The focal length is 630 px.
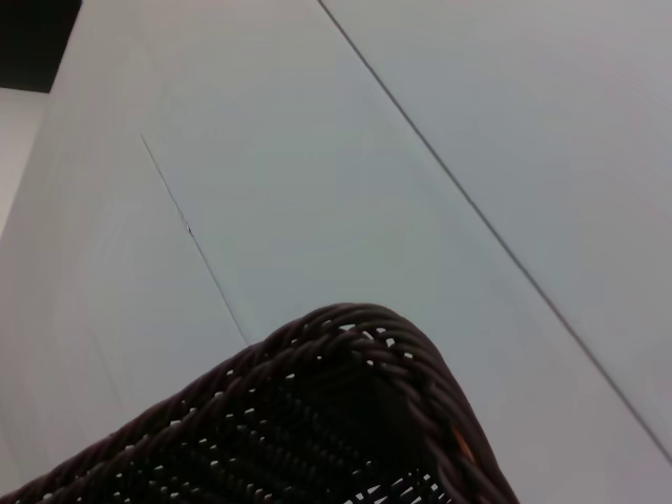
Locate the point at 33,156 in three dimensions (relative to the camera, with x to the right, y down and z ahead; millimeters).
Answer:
(-653, -204, 1353)

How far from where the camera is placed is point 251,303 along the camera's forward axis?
0.837 meters

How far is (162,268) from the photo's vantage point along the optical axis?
3.236ft

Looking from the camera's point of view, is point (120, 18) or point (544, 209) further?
point (120, 18)

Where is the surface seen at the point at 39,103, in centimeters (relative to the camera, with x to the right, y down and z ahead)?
(-110.9, -54.9, 234.6)

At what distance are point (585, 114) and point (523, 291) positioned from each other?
0.527 ft

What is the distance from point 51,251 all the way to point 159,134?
449mm

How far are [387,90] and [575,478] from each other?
0.417 metres

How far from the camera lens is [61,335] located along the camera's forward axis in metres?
1.241

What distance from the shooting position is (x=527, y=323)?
57.8 centimetres

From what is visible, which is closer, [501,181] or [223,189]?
[501,181]

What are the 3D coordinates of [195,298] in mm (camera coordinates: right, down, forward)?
(-214, 66, 925)

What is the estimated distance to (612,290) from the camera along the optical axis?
1.731ft

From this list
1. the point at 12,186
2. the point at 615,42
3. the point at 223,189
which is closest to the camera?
the point at 615,42

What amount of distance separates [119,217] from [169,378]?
0.970 feet

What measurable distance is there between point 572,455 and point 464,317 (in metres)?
0.153

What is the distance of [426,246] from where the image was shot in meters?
0.647

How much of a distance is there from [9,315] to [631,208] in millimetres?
1358

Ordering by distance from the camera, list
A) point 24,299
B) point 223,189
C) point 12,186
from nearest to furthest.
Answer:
point 223,189, point 24,299, point 12,186

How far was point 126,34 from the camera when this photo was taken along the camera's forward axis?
3.475 ft

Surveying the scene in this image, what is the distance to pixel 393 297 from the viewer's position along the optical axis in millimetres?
679

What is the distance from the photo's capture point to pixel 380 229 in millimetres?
687

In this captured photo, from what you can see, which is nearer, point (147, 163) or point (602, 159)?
point (602, 159)
